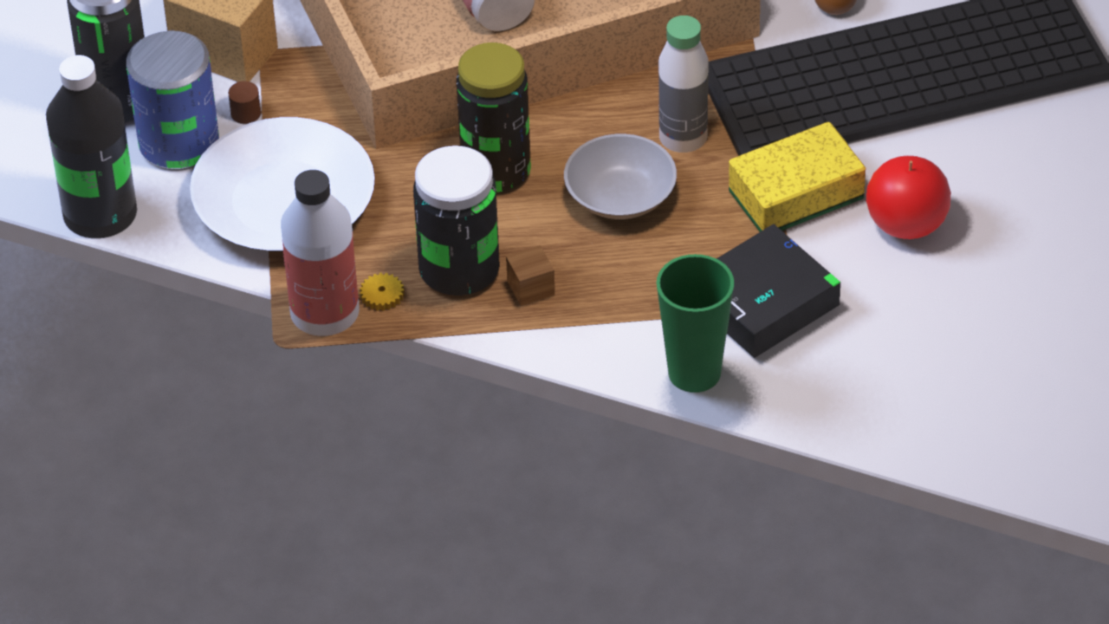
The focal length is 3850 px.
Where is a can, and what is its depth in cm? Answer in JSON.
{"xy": [172, 99], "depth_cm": 341.9}
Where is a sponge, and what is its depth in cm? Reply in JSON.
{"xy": [797, 178], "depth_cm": 340.7}
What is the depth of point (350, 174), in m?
3.461
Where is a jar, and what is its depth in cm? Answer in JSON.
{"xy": [496, 110], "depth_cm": 337.6}
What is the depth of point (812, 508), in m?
4.314
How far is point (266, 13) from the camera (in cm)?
354.3
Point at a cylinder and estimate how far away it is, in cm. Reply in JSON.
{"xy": [244, 102], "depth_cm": 350.6}
